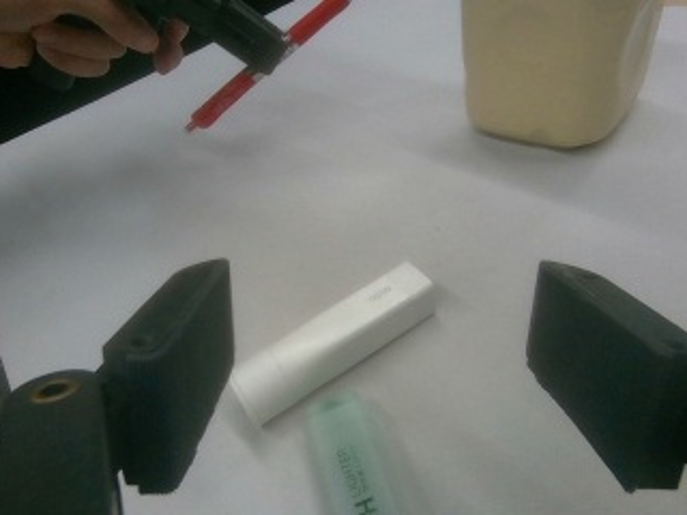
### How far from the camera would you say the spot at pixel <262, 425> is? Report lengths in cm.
18.2 cm.

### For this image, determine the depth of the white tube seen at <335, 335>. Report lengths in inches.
7.1 in.

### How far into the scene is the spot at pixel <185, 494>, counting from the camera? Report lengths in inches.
6.7 in.

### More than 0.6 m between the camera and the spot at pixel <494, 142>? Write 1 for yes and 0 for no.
0

